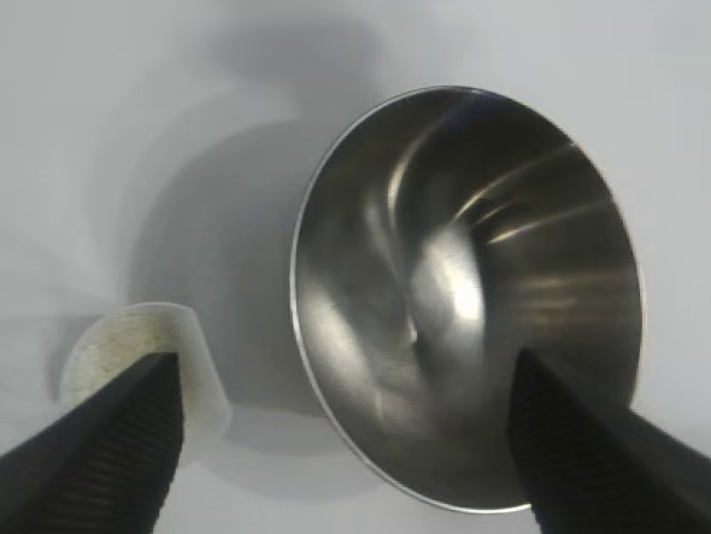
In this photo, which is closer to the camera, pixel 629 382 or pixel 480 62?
pixel 629 382

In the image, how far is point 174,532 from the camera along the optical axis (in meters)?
0.347

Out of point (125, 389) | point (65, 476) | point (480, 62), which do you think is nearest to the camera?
point (65, 476)

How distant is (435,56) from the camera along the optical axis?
1.462ft

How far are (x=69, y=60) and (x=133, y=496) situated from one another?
0.313 metres

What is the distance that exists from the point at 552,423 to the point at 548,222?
0.996 ft

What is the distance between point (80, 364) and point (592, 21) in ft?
1.489

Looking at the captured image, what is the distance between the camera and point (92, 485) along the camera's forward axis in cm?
8.5

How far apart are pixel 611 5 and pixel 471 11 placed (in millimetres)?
139

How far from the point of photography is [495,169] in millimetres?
388

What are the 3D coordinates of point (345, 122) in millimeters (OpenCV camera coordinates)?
(-7, -97, 414)

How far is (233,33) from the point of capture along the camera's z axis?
391 mm

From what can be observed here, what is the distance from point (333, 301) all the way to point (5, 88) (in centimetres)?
21.8

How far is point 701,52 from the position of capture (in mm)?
557

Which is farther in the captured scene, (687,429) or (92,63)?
(687,429)

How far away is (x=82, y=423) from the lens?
0.297ft

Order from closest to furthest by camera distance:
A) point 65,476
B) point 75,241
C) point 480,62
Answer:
point 65,476, point 75,241, point 480,62

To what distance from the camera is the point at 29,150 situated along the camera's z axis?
1.084 ft

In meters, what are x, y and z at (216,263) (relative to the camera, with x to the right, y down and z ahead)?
(-0.083, -0.002, 0.371)

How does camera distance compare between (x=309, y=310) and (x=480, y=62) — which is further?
(x=480, y=62)

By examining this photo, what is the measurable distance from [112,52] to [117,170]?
69 millimetres

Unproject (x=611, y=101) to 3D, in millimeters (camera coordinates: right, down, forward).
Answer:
(208, -134, 505)

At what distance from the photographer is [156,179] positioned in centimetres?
36.0
